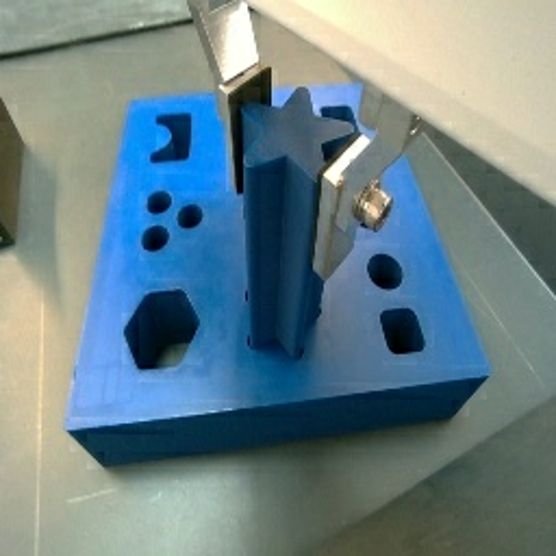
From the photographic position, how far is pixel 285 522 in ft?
0.652

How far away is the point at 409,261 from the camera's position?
22.6 cm

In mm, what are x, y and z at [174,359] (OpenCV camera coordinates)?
(-70, 44, 244)

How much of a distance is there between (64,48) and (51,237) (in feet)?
0.889

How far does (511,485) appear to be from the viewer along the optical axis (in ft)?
0.613

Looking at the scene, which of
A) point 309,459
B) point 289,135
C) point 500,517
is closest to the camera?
point 289,135

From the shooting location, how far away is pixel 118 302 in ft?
0.685

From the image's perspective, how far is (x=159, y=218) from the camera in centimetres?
24.2

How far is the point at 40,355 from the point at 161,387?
0.127m

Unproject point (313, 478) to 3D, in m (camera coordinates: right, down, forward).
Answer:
(0.026, 0.094, 0.210)

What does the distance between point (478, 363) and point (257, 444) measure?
0.136 metres

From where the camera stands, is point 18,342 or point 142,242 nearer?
point 142,242

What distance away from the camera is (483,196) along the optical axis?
310 mm

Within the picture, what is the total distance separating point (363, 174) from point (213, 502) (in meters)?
0.172

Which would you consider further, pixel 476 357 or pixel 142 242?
pixel 142 242

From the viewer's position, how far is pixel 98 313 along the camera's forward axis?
0.205 m

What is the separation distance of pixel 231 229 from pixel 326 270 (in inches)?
4.74

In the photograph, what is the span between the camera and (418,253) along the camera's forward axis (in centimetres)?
23.0

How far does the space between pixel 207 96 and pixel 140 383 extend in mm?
213

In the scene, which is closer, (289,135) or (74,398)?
(289,135)

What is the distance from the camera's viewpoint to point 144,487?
0.679 ft

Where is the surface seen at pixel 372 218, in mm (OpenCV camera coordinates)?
(31, -14, 105)

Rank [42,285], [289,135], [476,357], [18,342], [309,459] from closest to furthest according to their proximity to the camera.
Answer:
[289,135], [476,357], [309,459], [18,342], [42,285]
